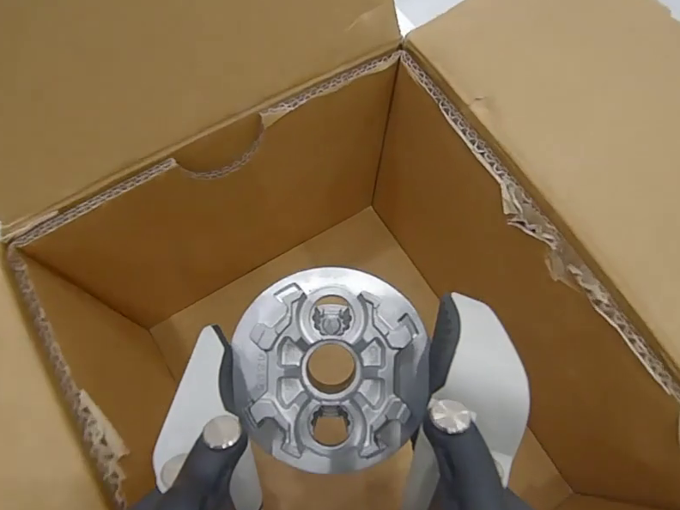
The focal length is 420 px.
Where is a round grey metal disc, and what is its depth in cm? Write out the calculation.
Position in the image: (280, 372)
Edges: (327, 267), (335, 473)
Apparent span = sqrt((335 - 327)**2 + (473 - 267)**2) = 206 px
Real span ~ 5.8 cm
Distance = focal length * real span / apparent span = 420 * 5.8 / 206 = 11.8 cm
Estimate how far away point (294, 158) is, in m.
0.26
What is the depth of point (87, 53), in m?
0.17
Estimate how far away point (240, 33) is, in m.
0.19
